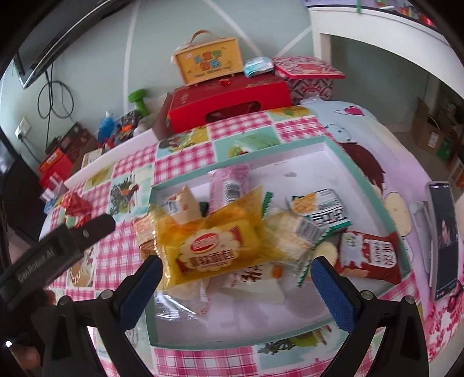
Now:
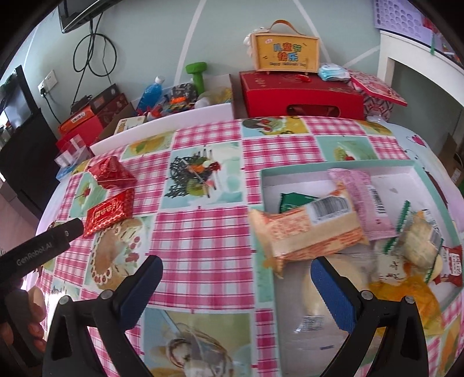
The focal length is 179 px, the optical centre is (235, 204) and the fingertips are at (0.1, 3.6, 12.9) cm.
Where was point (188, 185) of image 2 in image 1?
[120, 206]
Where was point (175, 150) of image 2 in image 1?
[114, 179]
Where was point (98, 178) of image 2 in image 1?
[66, 210]
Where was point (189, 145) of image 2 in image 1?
[122, 173]
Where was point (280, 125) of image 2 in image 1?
[186, 139]
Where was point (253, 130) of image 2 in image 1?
[165, 149]
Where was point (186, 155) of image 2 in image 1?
[119, 182]
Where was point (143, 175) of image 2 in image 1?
[95, 202]
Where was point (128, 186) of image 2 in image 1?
[87, 212]
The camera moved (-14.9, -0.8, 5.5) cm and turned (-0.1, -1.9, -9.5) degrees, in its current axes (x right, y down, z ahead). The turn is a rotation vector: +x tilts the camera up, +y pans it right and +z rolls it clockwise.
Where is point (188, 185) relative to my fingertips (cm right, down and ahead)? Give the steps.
Match in image 1: (120, 206)
Lens distortion: too large to triangulate
Estimated depth ~ 25.5 cm
Right of the camera = (x - centre x) * depth / focal length = (188 - 235) * 25.5 / 179 = -6.7 cm
Down from the camera = (y - centre y) * depth / focal length = (185 - 204) * 25.5 / 179 = -2.7 cm
Offset = (right, down, depth) - fingertips = (-6.7, -2.7, 25.5) - (0.1, 3.6, 12.9) = (-6.8, -6.3, 12.6) cm
Would the fingertips close on that exact spot? no
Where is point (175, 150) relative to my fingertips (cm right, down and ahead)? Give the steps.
Match in image 1: (114, 179)
Lens distortion: too large to triangulate
Estimated depth ~ 29.4 cm
Right of the camera ~ -10.6 cm
Down from the camera ~ -9.6 cm
Offset = (right, down, depth) - fingertips = (-10.6, -9.6, 29.4) - (0.1, 3.6, 12.9) = (-10.7, -13.2, 16.5) cm
Would the fingertips close on that exact spot? no
